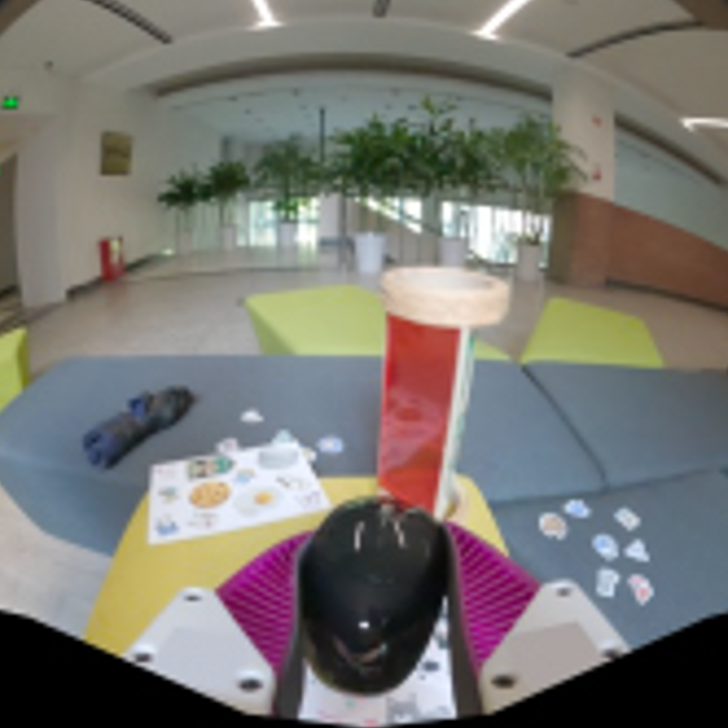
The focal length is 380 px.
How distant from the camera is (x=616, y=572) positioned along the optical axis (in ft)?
1.076

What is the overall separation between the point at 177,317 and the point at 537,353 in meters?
2.508

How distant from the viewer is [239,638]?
7.3 centimetres

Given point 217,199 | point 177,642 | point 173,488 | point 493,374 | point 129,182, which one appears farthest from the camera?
point 217,199

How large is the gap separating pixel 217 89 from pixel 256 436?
641.4 cm

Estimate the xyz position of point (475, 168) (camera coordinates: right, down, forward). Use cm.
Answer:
(113.6, -202.0, 346.4)

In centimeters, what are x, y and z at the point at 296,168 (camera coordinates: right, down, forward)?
(-103.0, -296.3, 521.7)

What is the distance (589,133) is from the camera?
3.316 meters

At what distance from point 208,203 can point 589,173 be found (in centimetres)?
554.7

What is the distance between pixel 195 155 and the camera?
19.535 feet

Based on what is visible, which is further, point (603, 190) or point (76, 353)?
point (603, 190)

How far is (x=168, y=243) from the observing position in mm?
5809

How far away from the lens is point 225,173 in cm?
526.6

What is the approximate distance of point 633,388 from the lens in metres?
0.780

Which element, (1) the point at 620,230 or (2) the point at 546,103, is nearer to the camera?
(1) the point at 620,230

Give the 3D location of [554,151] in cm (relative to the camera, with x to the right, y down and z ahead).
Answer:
(203.3, -232.1, 327.7)

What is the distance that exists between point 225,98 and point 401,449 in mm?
7959

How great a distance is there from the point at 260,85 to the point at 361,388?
6034 mm

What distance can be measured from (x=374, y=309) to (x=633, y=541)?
3.364 ft

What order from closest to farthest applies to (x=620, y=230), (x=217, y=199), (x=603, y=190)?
1. (x=603, y=190)
2. (x=620, y=230)
3. (x=217, y=199)

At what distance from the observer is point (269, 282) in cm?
357.7

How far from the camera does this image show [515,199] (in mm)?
3965

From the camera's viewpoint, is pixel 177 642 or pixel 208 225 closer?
pixel 177 642
